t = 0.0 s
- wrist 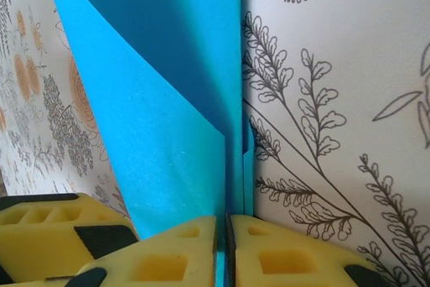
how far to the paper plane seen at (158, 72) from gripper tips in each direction 1.7 centimeters to the left, 4.2 centimeters up and 1.5 centimeters forward.
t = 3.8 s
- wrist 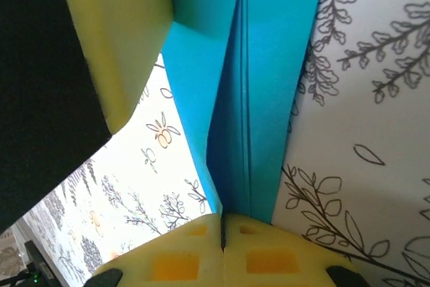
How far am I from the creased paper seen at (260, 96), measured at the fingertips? 4.4 centimeters.
